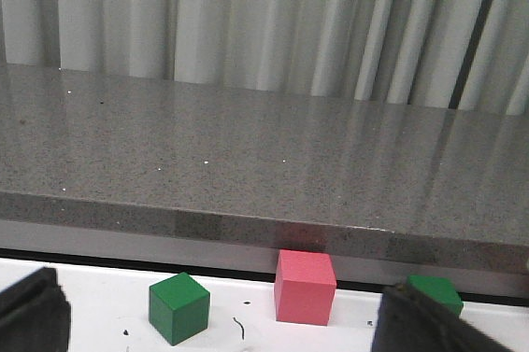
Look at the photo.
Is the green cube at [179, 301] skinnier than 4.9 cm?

no

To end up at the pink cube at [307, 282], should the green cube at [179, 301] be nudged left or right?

right

